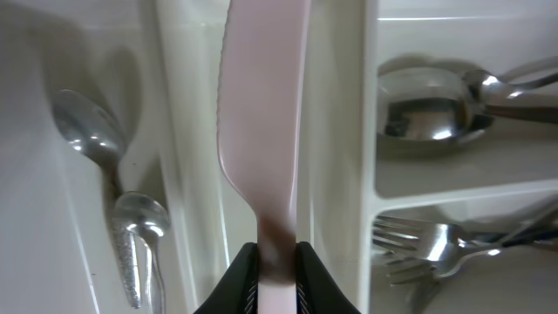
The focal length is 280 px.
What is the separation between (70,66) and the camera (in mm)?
140

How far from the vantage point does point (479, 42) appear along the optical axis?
0.165 meters

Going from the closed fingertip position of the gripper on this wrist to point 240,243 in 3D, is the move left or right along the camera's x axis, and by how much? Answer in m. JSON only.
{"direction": "left", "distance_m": 0.024}

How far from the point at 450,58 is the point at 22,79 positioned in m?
0.229

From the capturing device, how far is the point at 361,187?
5.07 inches

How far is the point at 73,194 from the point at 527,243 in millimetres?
294

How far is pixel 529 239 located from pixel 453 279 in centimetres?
6.1

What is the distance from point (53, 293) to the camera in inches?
6.35

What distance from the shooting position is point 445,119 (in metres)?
0.158

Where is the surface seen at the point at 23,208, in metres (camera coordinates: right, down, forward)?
(-0.136, 0.027, 0.149)

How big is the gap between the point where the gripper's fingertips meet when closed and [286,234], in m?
0.011

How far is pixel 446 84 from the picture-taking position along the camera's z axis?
0.526 feet

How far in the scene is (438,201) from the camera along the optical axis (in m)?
0.137

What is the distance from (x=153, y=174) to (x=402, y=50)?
0.156 meters

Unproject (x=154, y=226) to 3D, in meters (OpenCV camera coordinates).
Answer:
(-0.070, 0.039, 0.159)

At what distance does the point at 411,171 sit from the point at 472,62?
0.262 feet

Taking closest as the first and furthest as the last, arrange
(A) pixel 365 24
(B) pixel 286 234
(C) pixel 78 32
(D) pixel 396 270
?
(B) pixel 286 234
(A) pixel 365 24
(C) pixel 78 32
(D) pixel 396 270

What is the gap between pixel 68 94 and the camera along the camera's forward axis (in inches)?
5.47

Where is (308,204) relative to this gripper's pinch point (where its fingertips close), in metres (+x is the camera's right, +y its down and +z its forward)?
(0.018, -0.006, 0.075)

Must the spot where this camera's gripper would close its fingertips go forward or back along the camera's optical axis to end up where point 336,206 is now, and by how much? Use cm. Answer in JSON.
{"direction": "forward", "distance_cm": 4.9}

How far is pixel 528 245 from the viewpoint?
7.78 inches

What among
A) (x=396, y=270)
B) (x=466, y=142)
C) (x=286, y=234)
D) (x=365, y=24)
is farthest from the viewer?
(x=396, y=270)

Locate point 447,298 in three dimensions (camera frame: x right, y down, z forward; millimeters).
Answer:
(111, 93, 186)

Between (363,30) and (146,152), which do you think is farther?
(146,152)

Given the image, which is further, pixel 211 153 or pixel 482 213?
pixel 482 213

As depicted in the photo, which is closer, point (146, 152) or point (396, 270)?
point (146, 152)

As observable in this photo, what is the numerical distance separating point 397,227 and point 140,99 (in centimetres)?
16.9
